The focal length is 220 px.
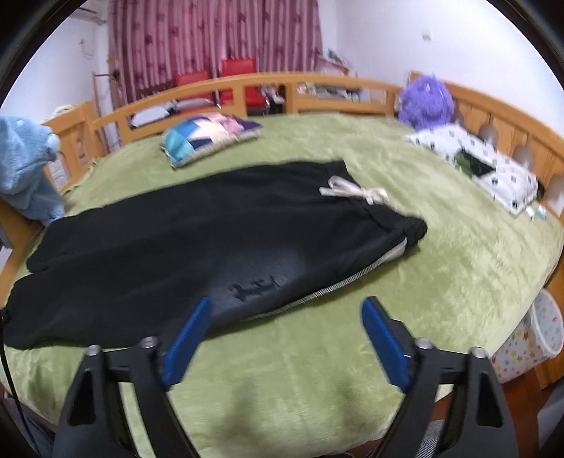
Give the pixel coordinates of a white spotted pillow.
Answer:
(494, 173)

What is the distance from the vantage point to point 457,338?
0.20 metres

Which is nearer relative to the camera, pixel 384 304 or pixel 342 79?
pixel 384 304

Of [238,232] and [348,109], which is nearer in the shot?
[238,232]

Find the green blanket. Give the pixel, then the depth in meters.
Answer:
[440,267], 0.290 meters

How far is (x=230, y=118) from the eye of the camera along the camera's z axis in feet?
2.34

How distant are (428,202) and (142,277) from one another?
59.5 centimetres

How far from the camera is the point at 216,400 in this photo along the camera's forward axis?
171mm

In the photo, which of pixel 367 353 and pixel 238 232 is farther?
pixel 238 232

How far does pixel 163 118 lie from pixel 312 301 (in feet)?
6.46

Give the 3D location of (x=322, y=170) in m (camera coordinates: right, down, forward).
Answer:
(0.082, -0.158, 0.473)

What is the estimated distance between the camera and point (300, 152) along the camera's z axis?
0.64 meters

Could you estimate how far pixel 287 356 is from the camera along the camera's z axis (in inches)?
8.36

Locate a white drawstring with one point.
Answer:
(356, 192)

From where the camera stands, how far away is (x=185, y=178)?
1.778 ft

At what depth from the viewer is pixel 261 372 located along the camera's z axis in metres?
0.20

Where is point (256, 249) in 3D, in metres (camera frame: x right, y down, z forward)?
(-0.043, 0.014, 0.308)

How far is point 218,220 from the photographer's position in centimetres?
33.1

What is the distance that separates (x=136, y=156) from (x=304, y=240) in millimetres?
928

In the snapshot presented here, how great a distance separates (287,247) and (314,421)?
0.23 meters
